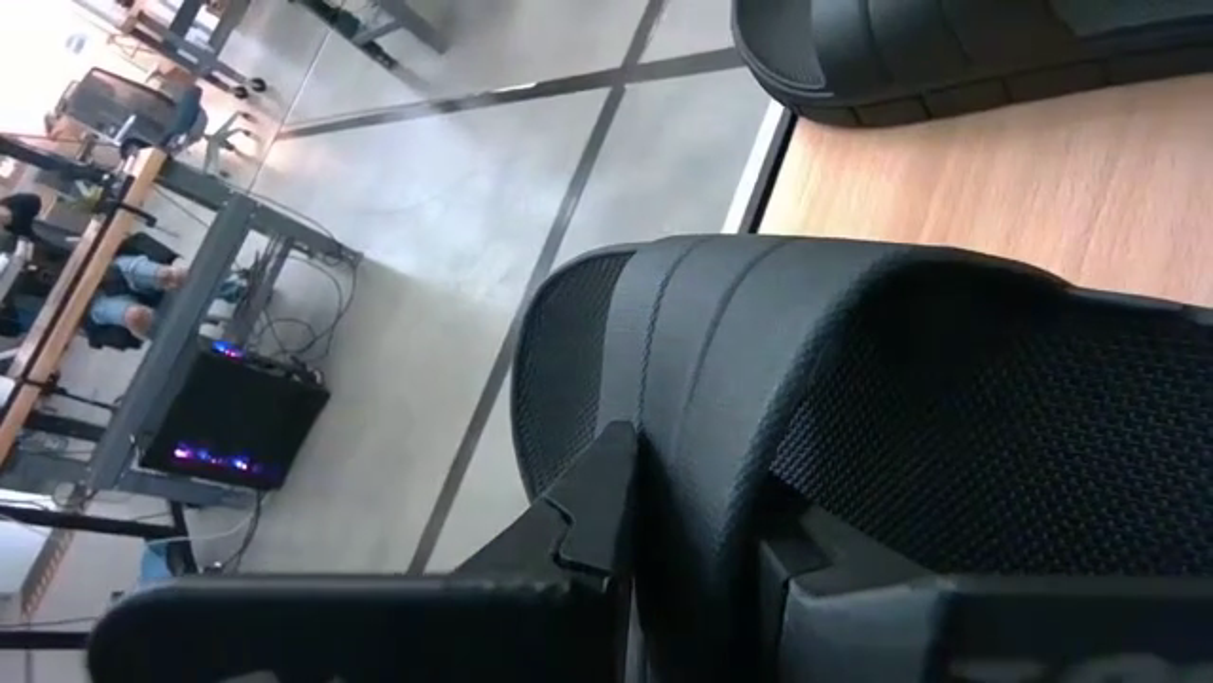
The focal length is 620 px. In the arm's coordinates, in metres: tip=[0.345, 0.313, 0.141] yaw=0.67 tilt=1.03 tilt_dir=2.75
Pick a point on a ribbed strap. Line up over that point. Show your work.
Ribbed strap: pixel (713, 380)
Going straight down, the gripper lands at: (939, 569)
Error right in the picture ~ 0.024 m, ignoring height (the point only appears left of the landing spot because of the viewpoint)
Error up in the picture ~ -0.001 m
Picture right, in the arm's axes = (cos(yaw), sin(yaw)) = (cos(0.67), sin(0.67)) = (0.784, 0.621)
Picture up, in the arm's axes = (-sin(yaw), cos(yaw)) = (-0.621, 0.784)
Move = error right * picture right + error up * picture up = 0.024 * (0.784, 0.621) + (-0.001) * (-0.621, 0.784) = (0.019, 0.014) m
New position = tip + move = (0.345, 0.313) + (0.019, 0.014) = (0.364, 0.327) m
Length of the move = sqrt(0.019**2 + 0.014**2) = 0.024 m
Lined up before the move (within 0.02 m)? 0.024 >= 0.02, so no
